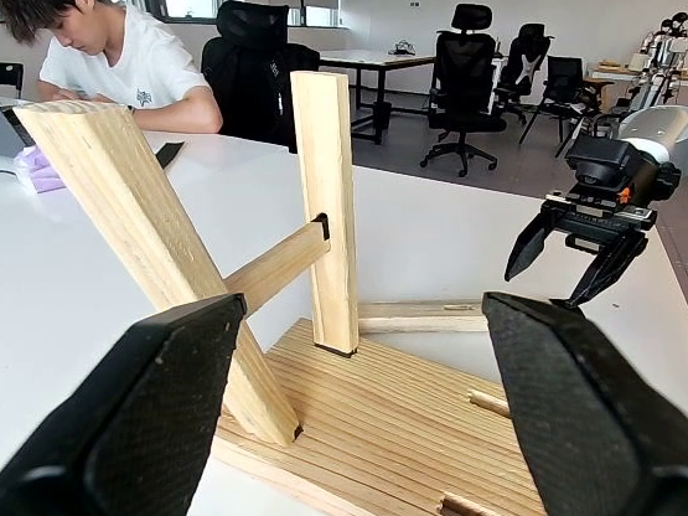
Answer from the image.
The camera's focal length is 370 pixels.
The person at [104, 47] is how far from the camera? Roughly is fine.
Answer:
~1038 mm
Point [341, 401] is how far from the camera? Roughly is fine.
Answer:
~274 mm
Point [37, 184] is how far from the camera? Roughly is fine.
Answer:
~642 mm
